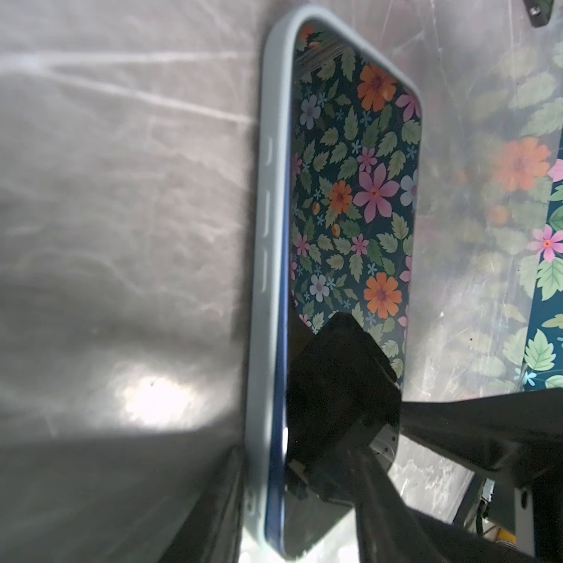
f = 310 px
To touch the pale phone case located at x=265, y=244, the robot must shift its gripper 1.0 cm to the left, 5.8 cm up and 2.0 cm forward.
